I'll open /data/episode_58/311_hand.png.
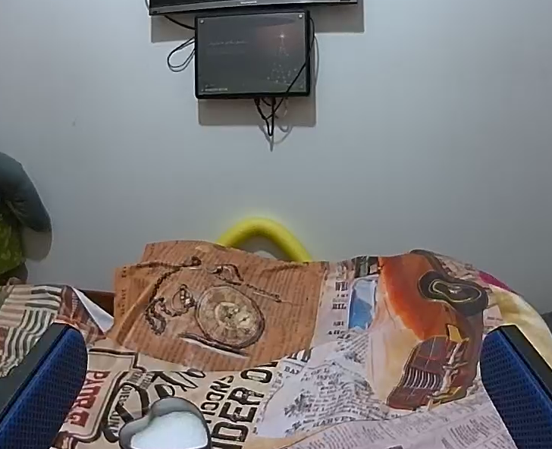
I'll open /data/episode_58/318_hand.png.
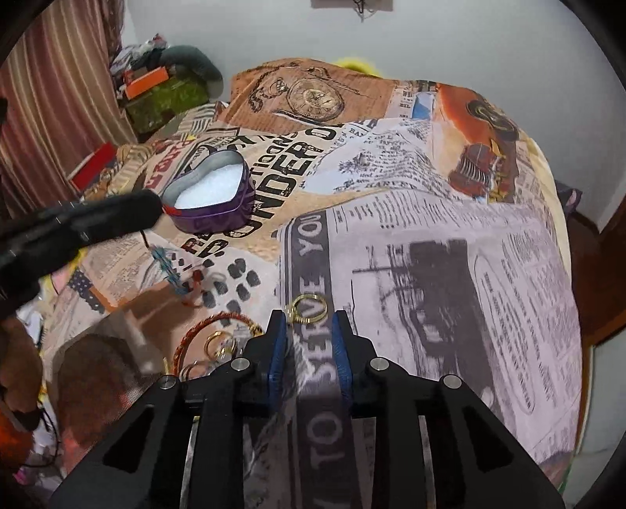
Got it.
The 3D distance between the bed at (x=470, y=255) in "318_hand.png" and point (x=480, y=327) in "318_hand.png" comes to 0.06 m.
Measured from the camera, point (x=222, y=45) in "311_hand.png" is 1.50 m away.
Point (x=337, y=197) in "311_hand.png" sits 1.65 m from the camera.
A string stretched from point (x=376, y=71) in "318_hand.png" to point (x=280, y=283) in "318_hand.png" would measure 1.36 m.
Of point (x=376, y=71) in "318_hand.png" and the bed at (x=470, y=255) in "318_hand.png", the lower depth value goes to the bed at (x=470, y=255) in "318_hand.png".
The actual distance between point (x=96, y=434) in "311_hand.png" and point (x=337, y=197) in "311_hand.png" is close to 1.30 m.
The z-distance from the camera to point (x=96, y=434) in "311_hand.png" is 0.48 m.
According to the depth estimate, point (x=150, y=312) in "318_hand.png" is 0.13 m from the camera.
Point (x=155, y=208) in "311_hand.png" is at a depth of 1.76 m.
